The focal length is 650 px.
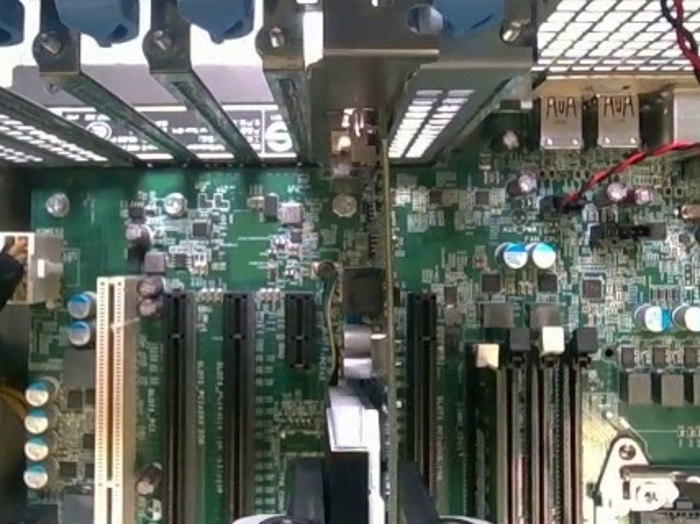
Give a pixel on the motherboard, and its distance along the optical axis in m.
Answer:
(256, 226), 0.221 m

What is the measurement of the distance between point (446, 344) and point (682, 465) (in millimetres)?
87

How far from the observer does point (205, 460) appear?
0.721 ft

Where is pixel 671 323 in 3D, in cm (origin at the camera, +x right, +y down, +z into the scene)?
(10.5, 2.0, 22.0)

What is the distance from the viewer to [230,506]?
21.7 centimetres

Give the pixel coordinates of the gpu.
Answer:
(359, 343)

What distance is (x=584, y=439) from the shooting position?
8.75 inches

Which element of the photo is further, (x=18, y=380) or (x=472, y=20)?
(x=18, y=380)

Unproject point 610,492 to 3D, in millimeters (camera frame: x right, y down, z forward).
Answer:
(85, 76, 221)

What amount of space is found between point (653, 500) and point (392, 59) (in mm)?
180

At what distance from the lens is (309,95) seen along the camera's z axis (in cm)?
13.3

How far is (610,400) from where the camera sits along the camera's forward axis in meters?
0.223

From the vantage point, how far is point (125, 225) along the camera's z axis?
0.720 ft

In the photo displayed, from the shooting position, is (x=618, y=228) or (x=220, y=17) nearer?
(x=220, y=17)

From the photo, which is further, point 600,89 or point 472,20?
point 600,89

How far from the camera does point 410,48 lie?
110 mm

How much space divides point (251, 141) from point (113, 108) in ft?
0.223

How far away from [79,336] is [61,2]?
0.141m

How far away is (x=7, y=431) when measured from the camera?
218 mm
